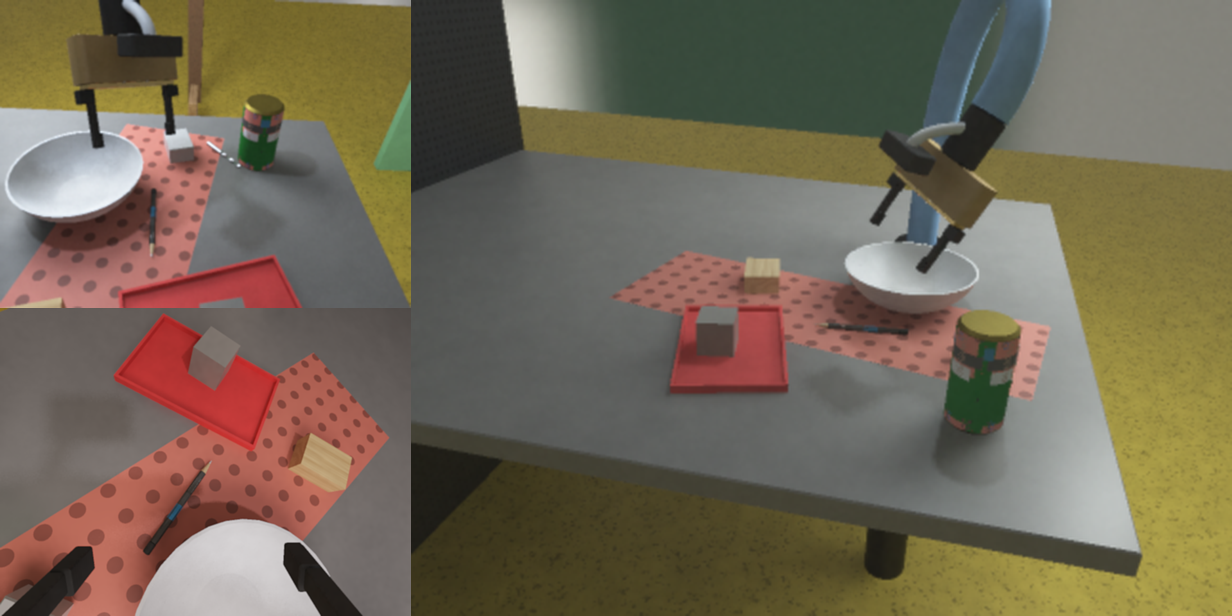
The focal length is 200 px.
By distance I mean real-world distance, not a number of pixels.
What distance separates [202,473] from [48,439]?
0.178 meters

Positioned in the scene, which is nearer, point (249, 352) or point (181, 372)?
point (181, 372)

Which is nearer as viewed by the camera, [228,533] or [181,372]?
[228,533]

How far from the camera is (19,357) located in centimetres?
23.7

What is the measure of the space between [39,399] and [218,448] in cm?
22.1

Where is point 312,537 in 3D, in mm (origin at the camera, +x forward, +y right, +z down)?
(260, 142, 100)

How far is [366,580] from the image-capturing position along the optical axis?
0.261 m

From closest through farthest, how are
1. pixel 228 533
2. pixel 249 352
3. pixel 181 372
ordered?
1. pixel 228 533
2. pixel 181 372
3. pixel 249 352

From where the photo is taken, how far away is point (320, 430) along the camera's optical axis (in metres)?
0.317

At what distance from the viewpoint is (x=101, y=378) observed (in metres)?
0.254

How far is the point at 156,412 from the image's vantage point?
259 millimetres

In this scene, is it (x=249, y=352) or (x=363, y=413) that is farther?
(x=363, y=413)

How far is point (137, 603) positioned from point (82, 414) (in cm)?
21.7

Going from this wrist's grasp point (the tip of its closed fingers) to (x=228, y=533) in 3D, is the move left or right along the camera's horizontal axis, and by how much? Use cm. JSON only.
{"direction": "right", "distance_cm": 3.3}

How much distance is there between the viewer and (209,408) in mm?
276

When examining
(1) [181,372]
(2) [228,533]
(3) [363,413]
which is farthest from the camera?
(3) [363,413]

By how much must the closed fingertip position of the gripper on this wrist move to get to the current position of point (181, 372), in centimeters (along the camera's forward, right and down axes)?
(17.5, -2.5, -17.9)

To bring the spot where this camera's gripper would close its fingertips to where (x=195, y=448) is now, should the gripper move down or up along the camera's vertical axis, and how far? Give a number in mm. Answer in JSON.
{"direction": "up", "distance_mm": 69}

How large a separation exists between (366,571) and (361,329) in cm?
48.0

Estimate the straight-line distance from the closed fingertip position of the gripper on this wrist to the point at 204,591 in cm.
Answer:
13.4

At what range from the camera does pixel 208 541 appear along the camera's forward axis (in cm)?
19.9

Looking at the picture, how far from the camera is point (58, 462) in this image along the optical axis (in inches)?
8.46

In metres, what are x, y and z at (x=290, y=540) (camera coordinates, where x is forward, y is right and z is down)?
(0.200, 0.087, 0.081)

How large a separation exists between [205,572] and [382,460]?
0.343 m

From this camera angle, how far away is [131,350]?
277 millimetres

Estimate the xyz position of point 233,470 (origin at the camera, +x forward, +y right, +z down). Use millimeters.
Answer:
(261, 37, 12)

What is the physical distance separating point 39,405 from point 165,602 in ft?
0.834
